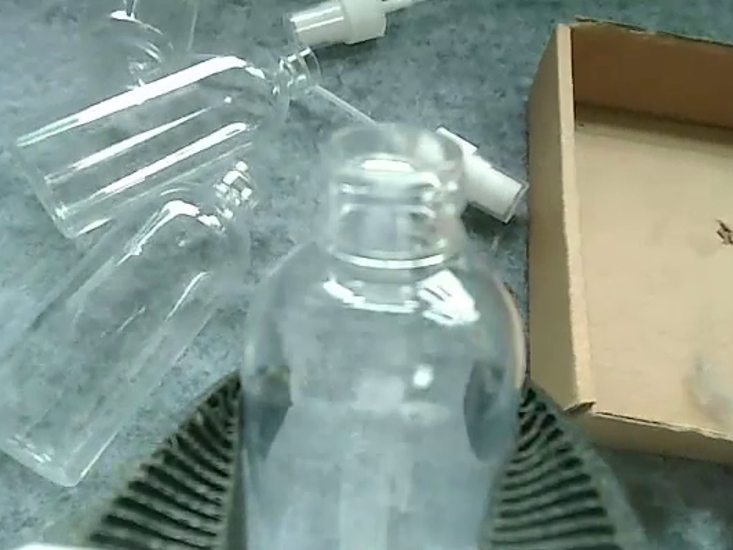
Input: Depth difference? the surface at [478, 75] vs. the surface at [193, 346]. Use mm. Answer in JSON.
Output: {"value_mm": 70}
Input: From the camera's point of view, which is nearer: the surface at [31, 247] or the surface at [197, 543]? Answer in JSON.
Output: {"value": "surface at [197, 543]"}
Input: What is the direct line distance between the surface at [197, 543] and the surface at [193, 346] (mm)? Answer in JSON.
Output: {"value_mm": 138}
Input: Looking at this photo, what's the depth of the surface at [0, 262] (mm)? Answer in JSON.
Output: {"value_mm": 222}
Input: Tell me the distance between the camera and the surface at [637, 106]. Use mm. Answer in JSON.
Output: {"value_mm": 278}
Input: Length of the straight line joining the surface at [0, 262] and the surface at [31, 247] (mm)? Answer in JSON.
Output: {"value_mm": 11}
Input: Checking: how far is the surface at [641, 235] from my camera right now (mm)? Answer in JSON.
Output: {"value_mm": 253}
Input: Determine the distance from the surface at [641, 235] to the surface at [478, 75]. Use mm. Answer in JSON.
Output: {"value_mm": 102}
